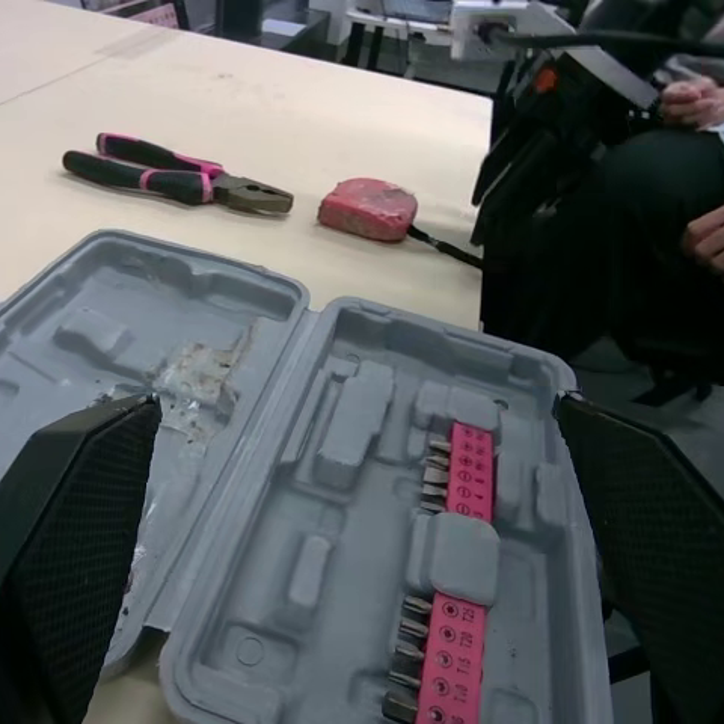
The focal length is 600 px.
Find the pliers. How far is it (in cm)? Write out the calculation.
Location: (196, 181)
Endpoints: (71, 150), (291, 201)
Size in the image = √((291 − 71)² + (201 − 150)²) = 226 px
True size ≈ 15.5 cm
Depth = focal length × true size / size in the image = 600 × 15.5 / 226 = 41.2 cm
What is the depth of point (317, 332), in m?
0.275
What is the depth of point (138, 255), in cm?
31.1
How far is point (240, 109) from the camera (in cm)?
54.4
